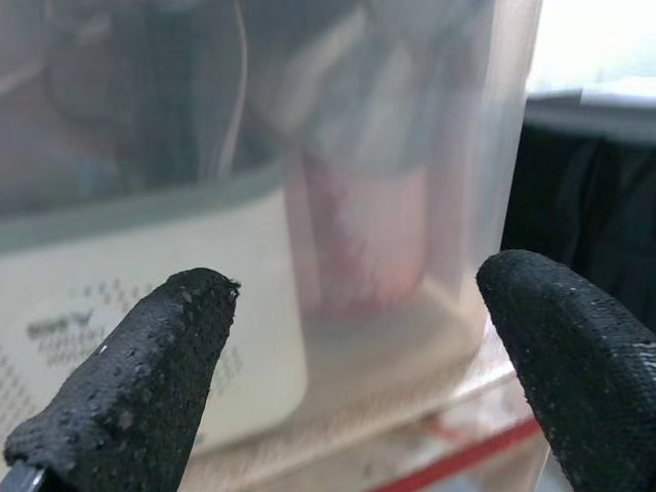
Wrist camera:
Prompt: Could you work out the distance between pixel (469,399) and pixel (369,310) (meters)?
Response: The real-world distance between pixel (469,399) and pixel (369,310) is approximately 0.07 metres.

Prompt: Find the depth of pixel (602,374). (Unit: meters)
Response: Pixel (602,374) is at a depth of 0.06 metres.

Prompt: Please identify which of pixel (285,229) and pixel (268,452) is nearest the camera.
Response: Of the two, pixel (285,229) and pixel (268,452), the one nearest the camera is pixel (285,229).

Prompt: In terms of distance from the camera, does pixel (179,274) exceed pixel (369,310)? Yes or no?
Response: no

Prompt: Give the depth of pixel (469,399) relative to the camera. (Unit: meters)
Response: Pixel (469,399) lies at roughly 0.21 metres from the camera.

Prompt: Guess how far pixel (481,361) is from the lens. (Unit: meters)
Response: The z-distance from the camera to pixel (481,361) is 0.23 metres.

